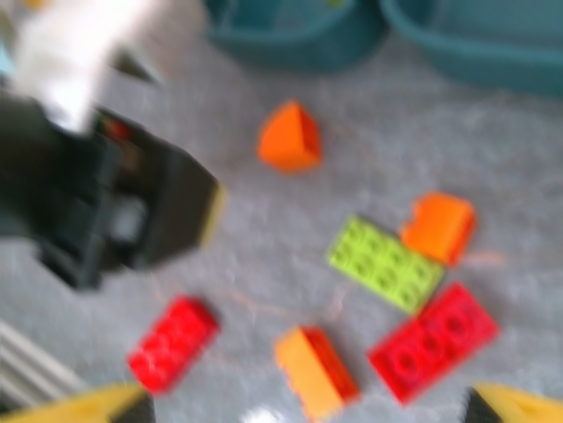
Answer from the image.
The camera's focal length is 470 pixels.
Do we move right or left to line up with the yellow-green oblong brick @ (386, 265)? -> right
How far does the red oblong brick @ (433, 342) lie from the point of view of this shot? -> 244 mm
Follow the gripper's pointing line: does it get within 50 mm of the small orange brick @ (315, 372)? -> no
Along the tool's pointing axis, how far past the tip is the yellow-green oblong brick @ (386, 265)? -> 167 mm
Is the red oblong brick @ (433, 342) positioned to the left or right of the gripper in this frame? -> right
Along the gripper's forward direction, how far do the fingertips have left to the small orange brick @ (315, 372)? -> 126 mm
